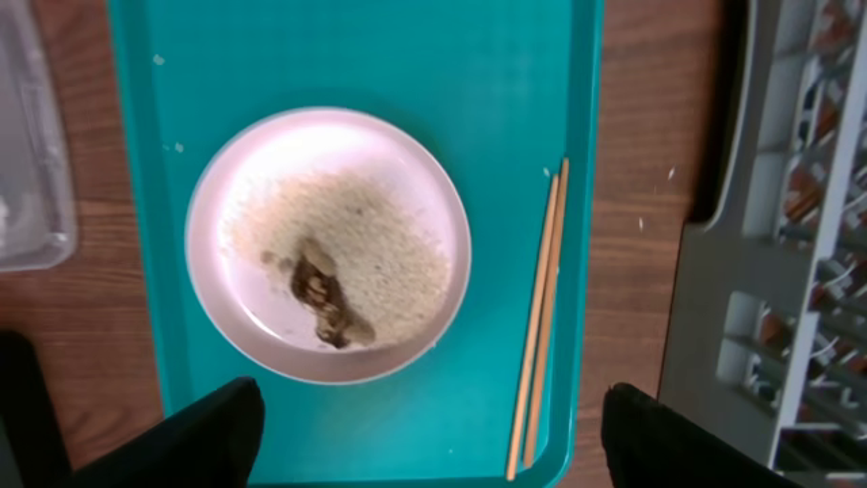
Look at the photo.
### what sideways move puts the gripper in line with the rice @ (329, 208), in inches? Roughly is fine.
left 3 in

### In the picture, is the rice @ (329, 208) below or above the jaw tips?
above

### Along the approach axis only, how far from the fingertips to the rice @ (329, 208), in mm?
202 mm

